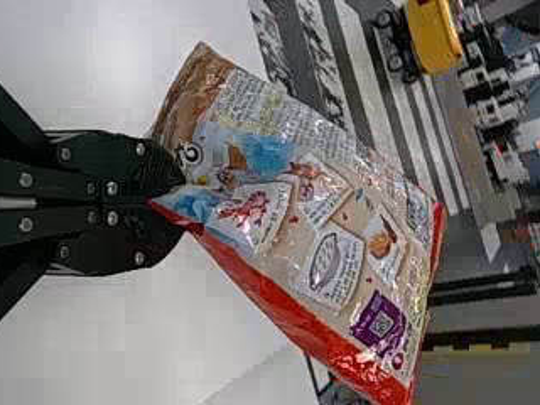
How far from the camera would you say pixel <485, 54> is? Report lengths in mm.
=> 7913 mm
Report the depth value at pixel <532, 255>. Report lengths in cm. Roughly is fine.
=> 1075 cm
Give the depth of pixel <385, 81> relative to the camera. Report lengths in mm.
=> 3678 mm
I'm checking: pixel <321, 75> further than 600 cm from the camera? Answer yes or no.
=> no
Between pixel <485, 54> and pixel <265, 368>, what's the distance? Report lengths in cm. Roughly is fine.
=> 961 cm
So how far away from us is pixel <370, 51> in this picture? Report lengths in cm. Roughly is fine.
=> 355 cm
